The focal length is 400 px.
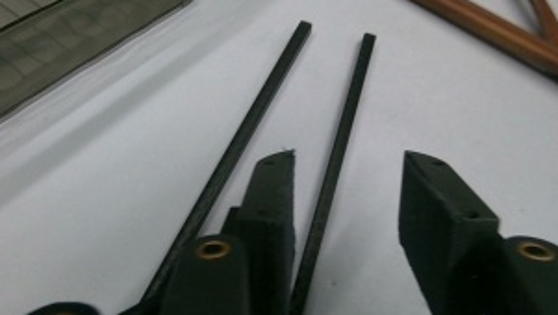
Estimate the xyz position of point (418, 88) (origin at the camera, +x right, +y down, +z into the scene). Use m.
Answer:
(0.065, -0.032, 0.183)

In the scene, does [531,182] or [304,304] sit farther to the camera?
[531,182]

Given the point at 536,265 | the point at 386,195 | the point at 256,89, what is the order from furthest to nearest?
the point at 256,89 > the point at 386,195 > the point at 536,265

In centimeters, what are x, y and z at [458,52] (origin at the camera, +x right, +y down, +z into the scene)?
(9.2, -5.3, 19.7)

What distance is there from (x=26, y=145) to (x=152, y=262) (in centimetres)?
6.9

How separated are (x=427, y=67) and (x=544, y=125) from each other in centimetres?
5.9

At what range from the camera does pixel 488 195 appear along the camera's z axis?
0.502ft

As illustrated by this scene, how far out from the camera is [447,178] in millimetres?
84

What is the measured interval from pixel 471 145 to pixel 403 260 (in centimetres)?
6.3

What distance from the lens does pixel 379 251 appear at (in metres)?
0.139

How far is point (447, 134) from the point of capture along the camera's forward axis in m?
0.169

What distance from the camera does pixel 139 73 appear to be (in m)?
0.181

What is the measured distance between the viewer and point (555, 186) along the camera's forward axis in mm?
156

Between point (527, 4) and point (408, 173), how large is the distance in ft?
0.645

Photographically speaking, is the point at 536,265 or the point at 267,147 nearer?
the point at 536,265

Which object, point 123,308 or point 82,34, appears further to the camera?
point 82,34

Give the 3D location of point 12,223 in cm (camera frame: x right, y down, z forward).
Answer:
(-8.9, 2.2, 14.1)

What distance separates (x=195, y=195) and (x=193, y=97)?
0.047 meters

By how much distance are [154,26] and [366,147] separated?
11.6 cm

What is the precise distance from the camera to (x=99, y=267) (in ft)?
0.439

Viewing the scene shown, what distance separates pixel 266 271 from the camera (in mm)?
75

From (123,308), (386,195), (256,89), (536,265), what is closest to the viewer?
(536,265)

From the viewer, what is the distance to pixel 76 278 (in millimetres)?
132
